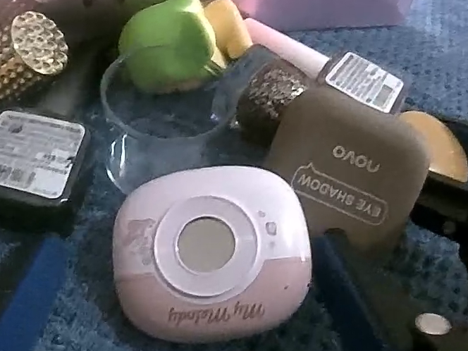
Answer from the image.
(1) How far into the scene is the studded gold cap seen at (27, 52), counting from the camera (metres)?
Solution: 0.137 metres
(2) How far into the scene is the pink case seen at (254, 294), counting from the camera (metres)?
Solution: 0.095 metres
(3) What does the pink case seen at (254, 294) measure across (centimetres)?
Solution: 4.9 centimetres
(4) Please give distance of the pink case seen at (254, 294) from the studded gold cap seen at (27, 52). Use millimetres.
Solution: 102 millimetres
